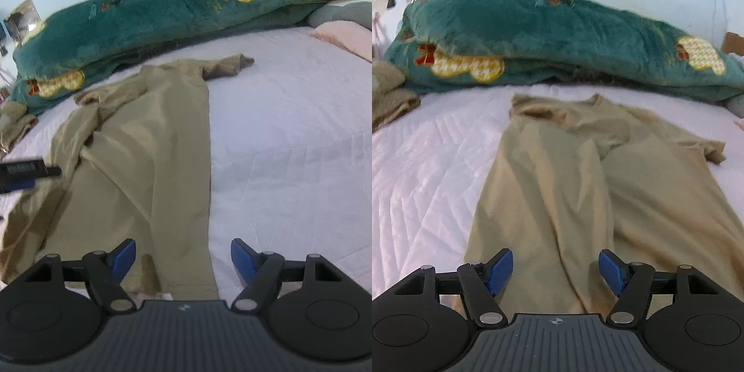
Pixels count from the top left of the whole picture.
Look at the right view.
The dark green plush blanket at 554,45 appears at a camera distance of 50.8 centimetres.
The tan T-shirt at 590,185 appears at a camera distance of 22.3 centimetres.
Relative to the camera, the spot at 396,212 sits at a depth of 21.0 centimetres.
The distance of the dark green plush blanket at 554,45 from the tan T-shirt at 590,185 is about 46.7 centimetres.
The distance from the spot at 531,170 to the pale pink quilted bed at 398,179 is 19.6 centimetres.
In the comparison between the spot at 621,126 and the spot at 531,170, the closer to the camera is the spot at 531,170.
